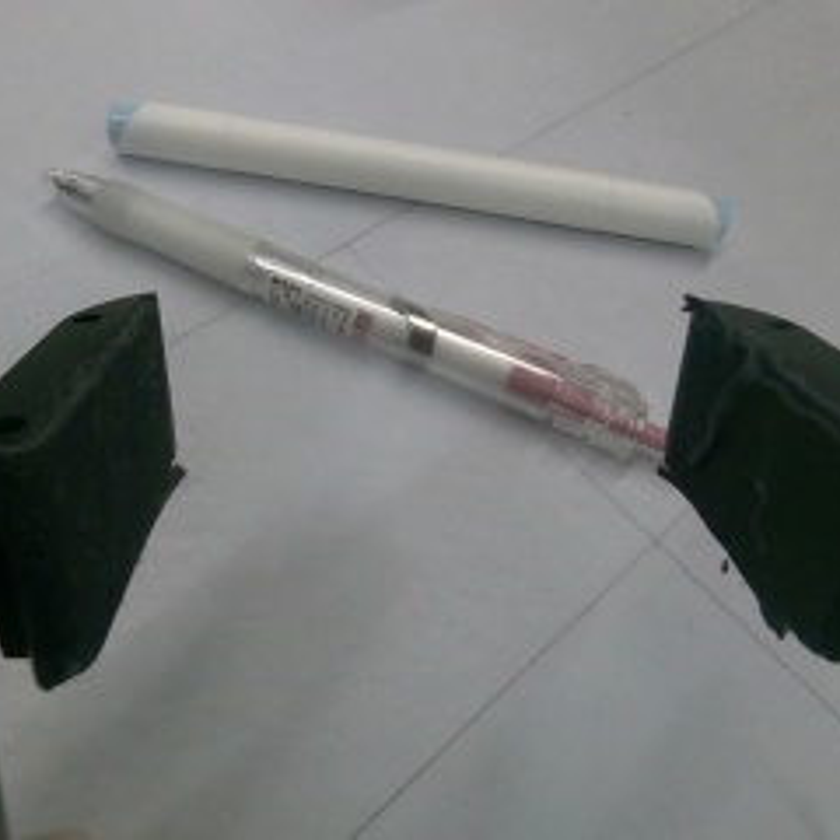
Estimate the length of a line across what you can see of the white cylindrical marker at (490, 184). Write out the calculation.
Actual span ~ 14.6 cm
Opposite edges: (109, 122), (727, 223)
Span in pixels = sqrt((727 - 109)**2 + (223 - 122)**2) = 626 px
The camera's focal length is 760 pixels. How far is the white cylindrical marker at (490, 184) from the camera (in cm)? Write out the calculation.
Distance = focal length * actual span / span in pixels = 760 * 14.6 / 626 = 17.7 cm
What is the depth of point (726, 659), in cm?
13.3
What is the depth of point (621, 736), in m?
0.125
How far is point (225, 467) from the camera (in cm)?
14.4
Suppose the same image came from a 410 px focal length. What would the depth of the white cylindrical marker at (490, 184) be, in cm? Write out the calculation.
Distance = focal length * actual span / span in pixels = 410 * 14.6 / 626 = 9.6 cm
